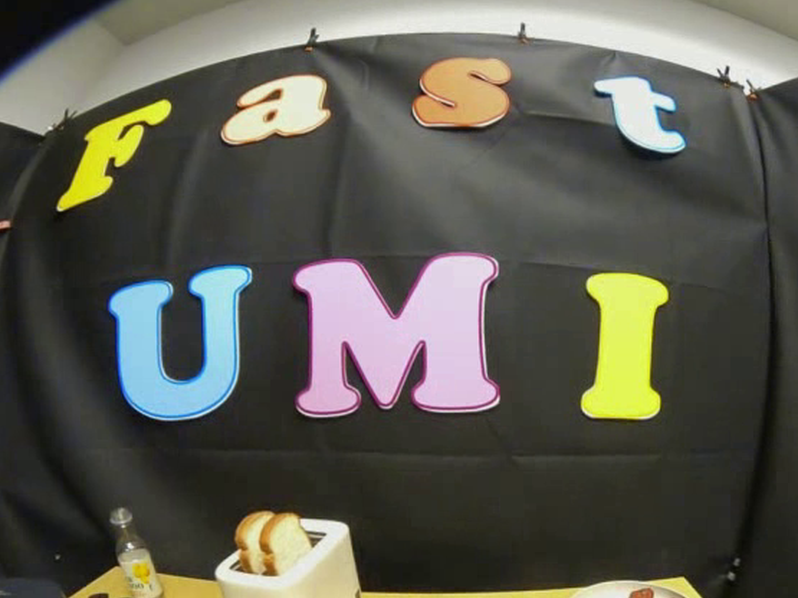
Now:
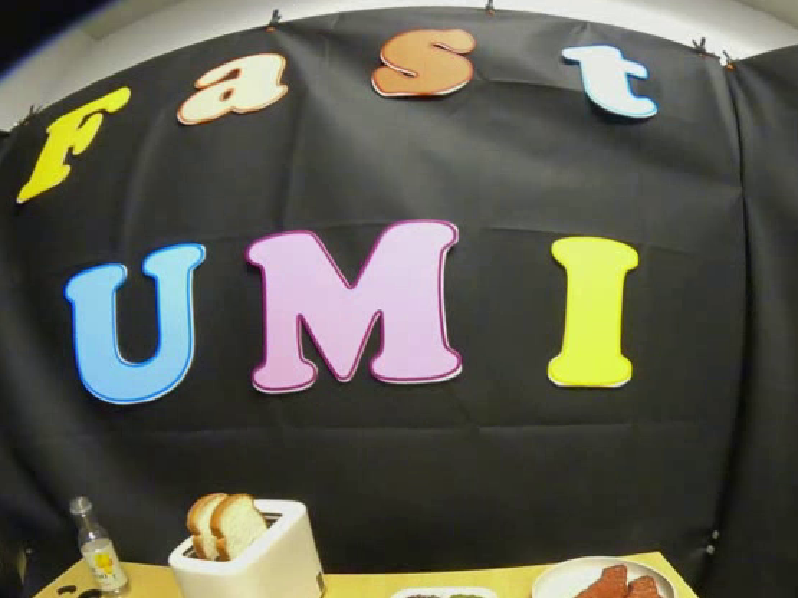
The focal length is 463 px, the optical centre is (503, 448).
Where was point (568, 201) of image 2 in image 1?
[602, 237]
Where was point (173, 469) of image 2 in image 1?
[214, 486]
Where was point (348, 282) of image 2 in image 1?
[392, 312]
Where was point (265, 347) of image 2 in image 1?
[310, 371]
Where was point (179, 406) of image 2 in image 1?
[221, 424]
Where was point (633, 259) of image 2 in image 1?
[663, 295]
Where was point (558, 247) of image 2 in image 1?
[593, 283]
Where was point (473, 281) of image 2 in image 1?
[512, 314]
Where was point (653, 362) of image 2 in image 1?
[681, 396]
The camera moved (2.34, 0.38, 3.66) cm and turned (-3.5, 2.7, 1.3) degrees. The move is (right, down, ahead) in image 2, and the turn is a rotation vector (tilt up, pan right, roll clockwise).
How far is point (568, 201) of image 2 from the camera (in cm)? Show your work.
In image 1: (602, 237)
Lens distortion: too large to triangulate
Depth by eye ≈ 76.2 cm
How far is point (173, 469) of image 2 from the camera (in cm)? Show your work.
In image 1: (214, 486)
Lens distortion: too large to triangulate
Depth by eye ≈ 68.5 cm
